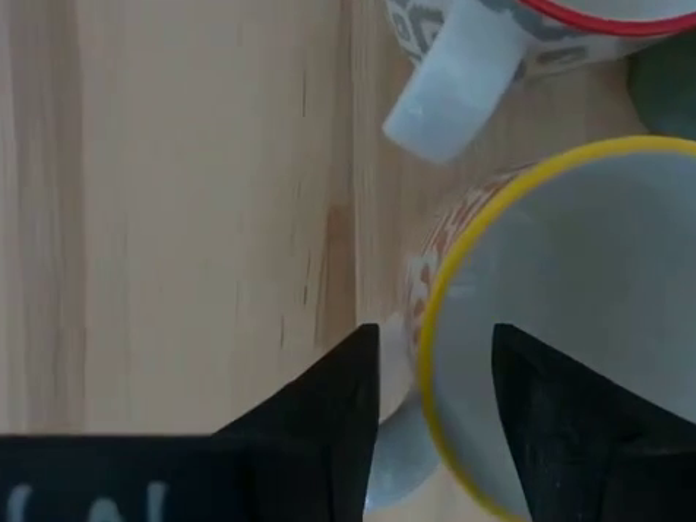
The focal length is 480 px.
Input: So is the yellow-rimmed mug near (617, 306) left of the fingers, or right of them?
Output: right
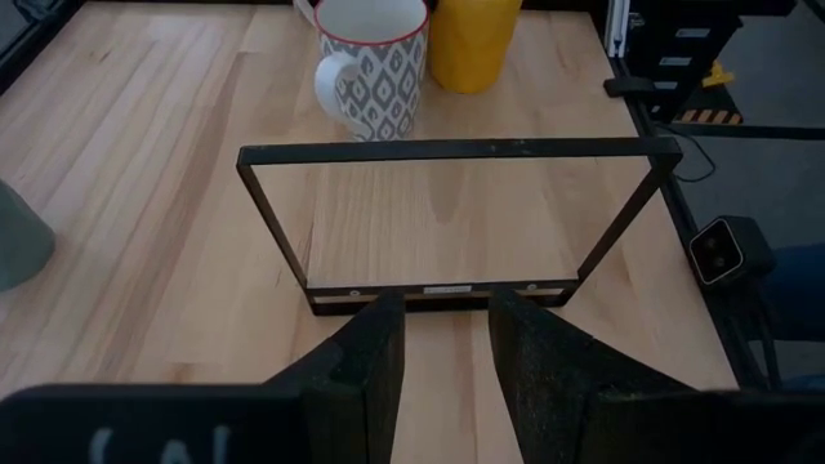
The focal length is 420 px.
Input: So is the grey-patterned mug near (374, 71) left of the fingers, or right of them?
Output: left
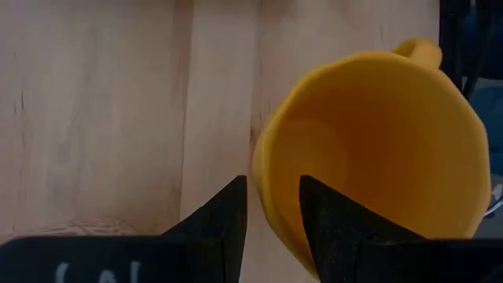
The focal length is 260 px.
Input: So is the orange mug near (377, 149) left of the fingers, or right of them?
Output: right
